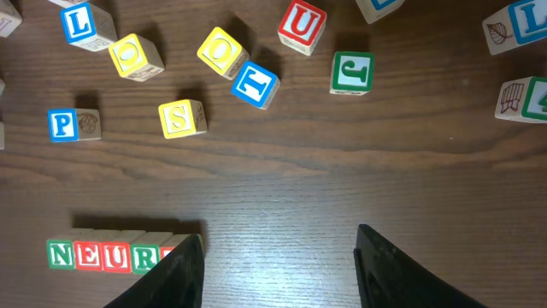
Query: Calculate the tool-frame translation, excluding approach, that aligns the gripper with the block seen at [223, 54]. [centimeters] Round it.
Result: To center the block seen at [223, 54] on the tool axis, the gripper moves 4 centimeters left and 5 centimeters up.
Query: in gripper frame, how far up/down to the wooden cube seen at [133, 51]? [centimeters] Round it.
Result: The gripper's vertical error to the wooden cube seen at [133, 51], expressed in its own frame, is 5 centimeters up.
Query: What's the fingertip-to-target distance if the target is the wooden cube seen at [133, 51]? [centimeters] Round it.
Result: Roughly 22 centimeters.
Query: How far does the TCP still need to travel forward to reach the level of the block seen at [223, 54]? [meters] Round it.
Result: 0.17 meters.
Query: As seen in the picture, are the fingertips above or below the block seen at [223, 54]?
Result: In the picture, the fingertips are below the block seen at [223, 54].
